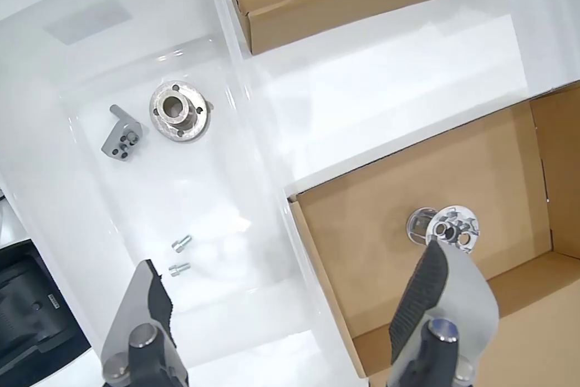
narrower than 1 inch, the dull grey hub? -> no
Now find how far the dull grey hub at (179, 119) is from the tray at (19, 107). In inches, please. No need to be exact. -> 7
